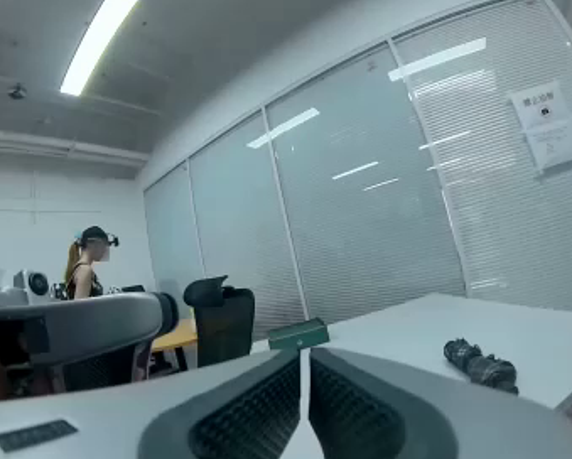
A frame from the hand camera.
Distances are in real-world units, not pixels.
line length point (90, 167) to point (267, 176): 2.3 metres
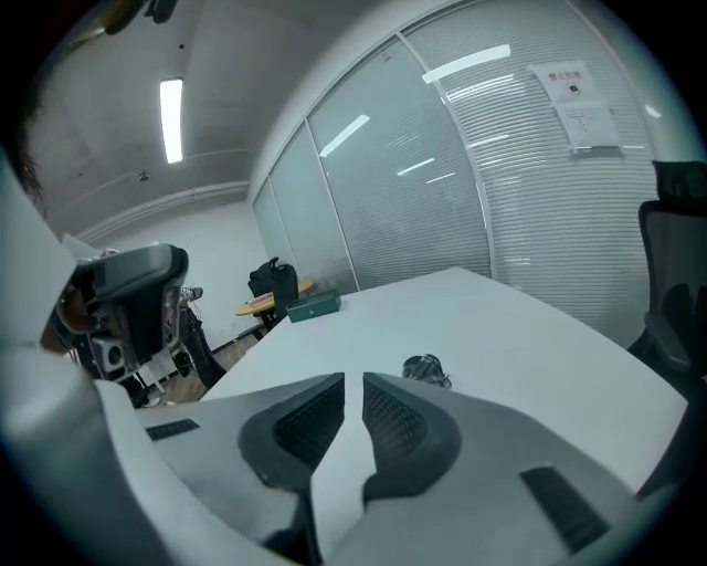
line length point (256, 337) to point (220, 262): 1.9 metres
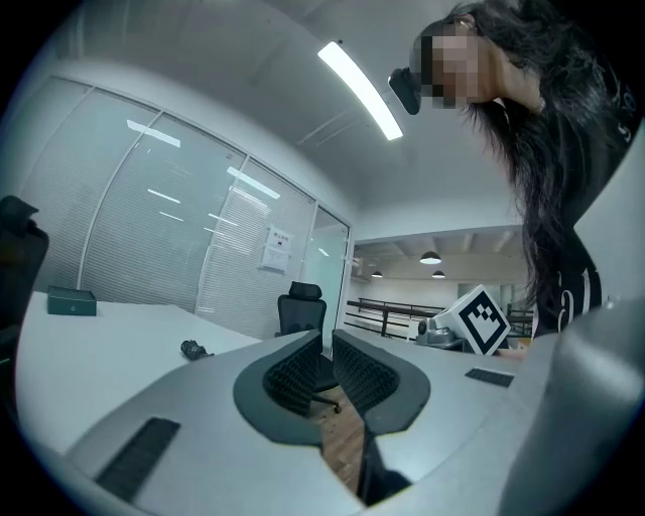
line length point (204, 149) to point (416, 204): 2.8 metres
